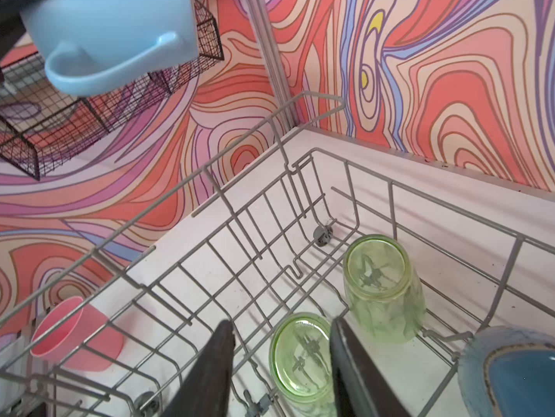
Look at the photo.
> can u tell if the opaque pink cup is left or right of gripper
Left, judging by the image.
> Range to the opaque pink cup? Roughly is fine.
It's about 36 cm away.
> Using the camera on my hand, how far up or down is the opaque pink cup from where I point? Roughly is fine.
Estimate: 25 cm down.
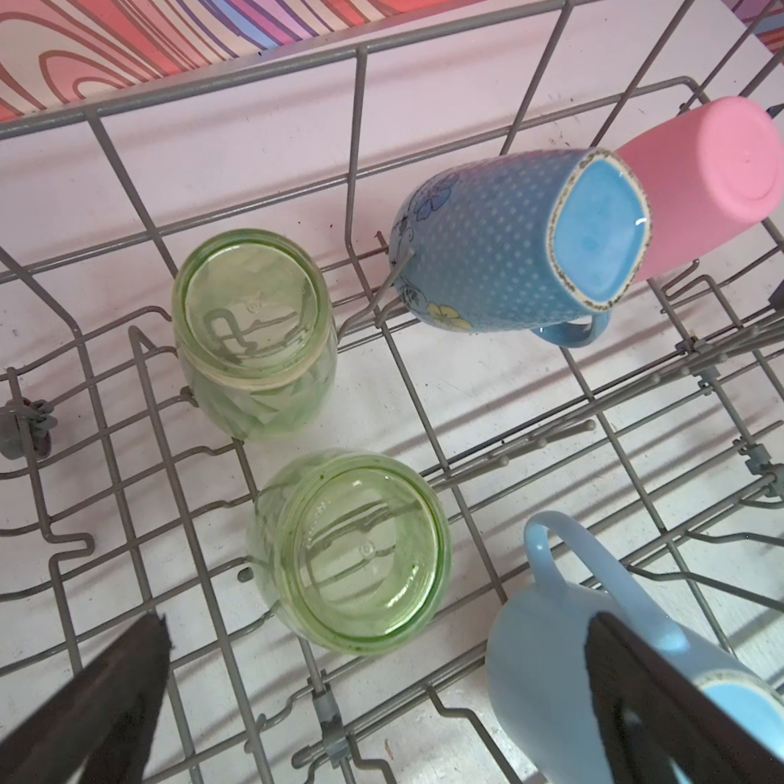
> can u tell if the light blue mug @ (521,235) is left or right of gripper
Right, judging by the image.
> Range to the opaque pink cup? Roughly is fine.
It's about 21 cm away.
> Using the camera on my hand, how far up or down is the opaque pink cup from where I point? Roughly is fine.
Estimate: 8 cm up.
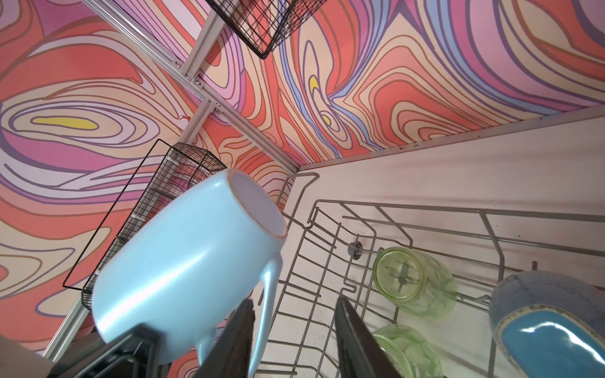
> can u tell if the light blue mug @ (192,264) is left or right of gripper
Left, judging by the image.
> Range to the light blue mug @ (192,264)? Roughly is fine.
It's about 11 cm away.
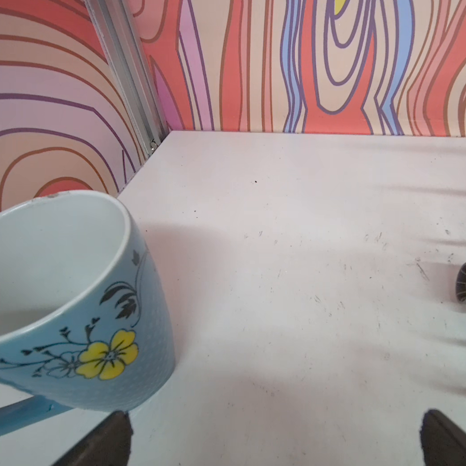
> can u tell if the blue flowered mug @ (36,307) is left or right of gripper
Left, judging by the image.
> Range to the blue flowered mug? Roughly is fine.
It's about 17 cm away.
